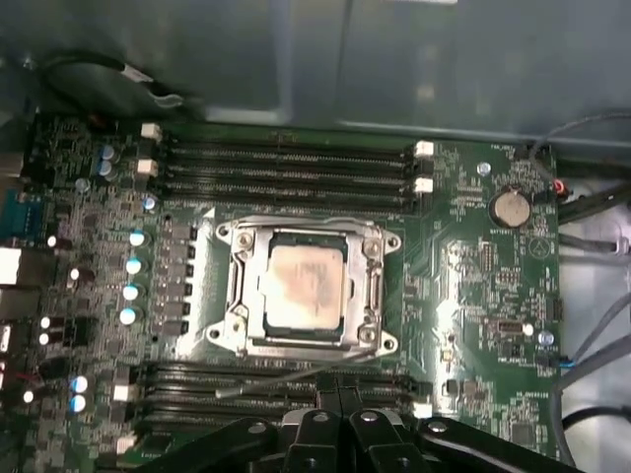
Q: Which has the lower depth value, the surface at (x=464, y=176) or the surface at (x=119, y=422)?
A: The surface at (x=119, y=422).
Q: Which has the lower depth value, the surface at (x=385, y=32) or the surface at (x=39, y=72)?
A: The surface at (x=385, y=32).
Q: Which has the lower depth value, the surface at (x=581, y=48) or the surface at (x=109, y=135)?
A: The surface at (x=581, y=48).
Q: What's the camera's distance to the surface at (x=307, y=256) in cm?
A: 20.8cm.
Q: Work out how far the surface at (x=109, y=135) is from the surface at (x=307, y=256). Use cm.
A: 13.3cm.
